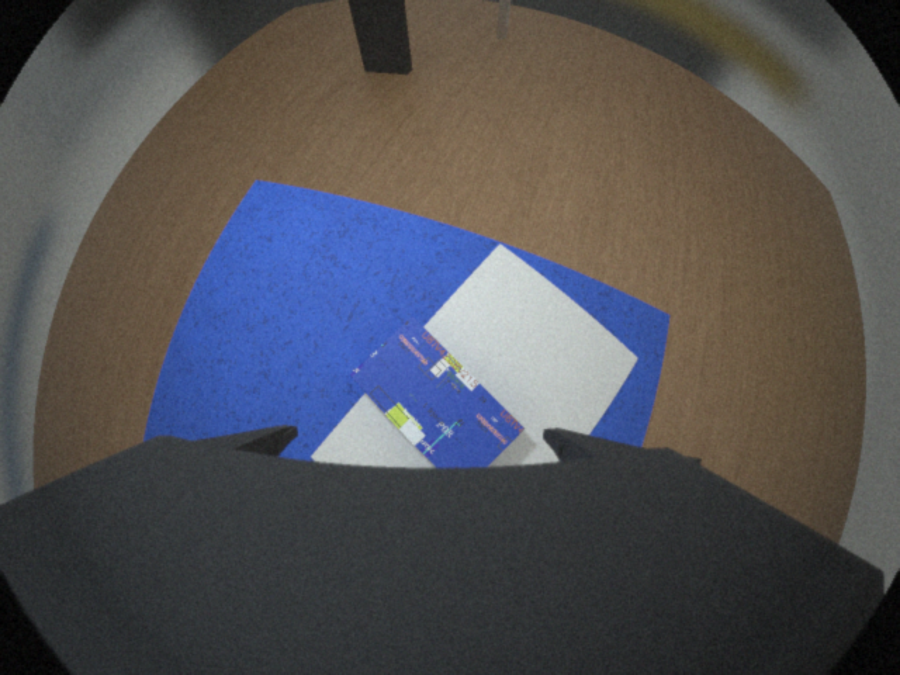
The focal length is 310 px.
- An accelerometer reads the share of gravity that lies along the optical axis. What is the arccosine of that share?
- 13°
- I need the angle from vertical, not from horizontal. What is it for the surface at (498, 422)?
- 90°
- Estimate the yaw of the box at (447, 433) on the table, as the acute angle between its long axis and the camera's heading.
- 41°
